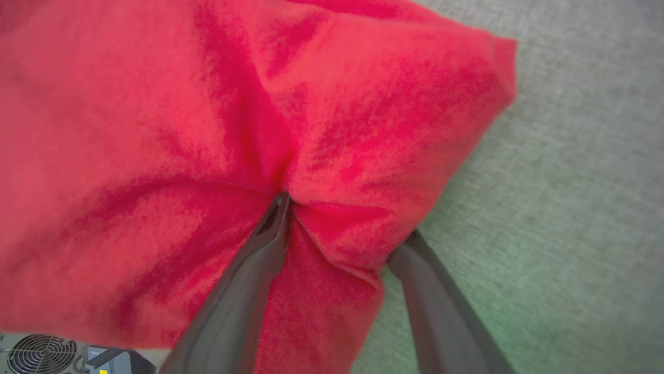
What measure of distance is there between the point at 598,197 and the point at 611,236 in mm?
11

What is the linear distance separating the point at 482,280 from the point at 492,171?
3.4cm

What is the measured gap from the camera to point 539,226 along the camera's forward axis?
0.07 meters

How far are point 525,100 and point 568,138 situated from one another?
15 millimetres

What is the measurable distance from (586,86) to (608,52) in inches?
0.42

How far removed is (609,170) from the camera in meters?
0.07

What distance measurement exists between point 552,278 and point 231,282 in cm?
9.0

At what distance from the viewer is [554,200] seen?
2.72 inches

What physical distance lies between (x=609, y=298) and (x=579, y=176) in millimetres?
36

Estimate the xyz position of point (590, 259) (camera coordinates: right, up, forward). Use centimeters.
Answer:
(7.1, -2.0, 6.8)

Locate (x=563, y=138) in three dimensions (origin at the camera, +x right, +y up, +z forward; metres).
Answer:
(0.063, 0.013, 0.067)

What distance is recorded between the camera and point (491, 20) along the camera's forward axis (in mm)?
69

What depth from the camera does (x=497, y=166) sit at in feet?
0.24

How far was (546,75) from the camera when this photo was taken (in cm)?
6.6

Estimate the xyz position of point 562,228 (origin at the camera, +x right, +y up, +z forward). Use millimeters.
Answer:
(64, -11, 69)

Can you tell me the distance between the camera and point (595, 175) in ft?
0.21

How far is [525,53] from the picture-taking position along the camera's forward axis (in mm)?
67

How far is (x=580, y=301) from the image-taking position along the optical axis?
0.07 meters
